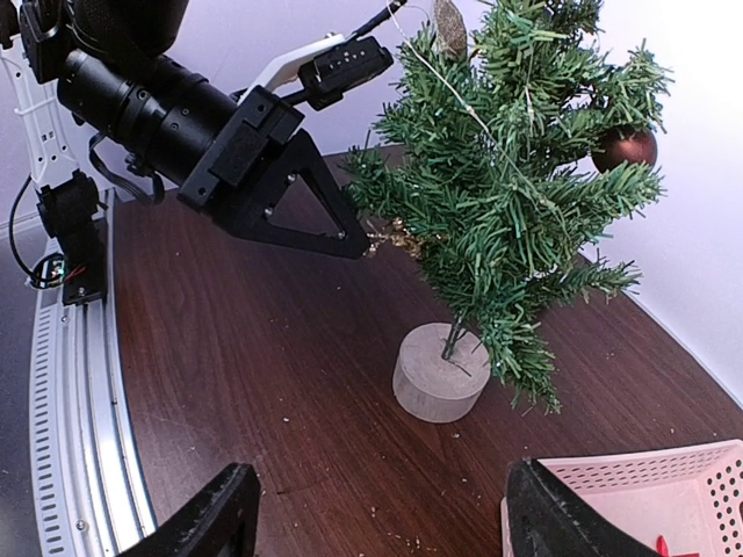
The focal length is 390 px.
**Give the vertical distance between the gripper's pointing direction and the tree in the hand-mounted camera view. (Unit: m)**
up by 0.047

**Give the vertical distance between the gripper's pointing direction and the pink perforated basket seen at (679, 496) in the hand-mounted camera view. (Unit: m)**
down by 0.262

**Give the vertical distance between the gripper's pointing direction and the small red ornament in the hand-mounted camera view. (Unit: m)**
up by 0.082

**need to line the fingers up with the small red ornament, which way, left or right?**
right

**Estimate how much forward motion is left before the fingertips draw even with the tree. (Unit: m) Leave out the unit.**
0.116

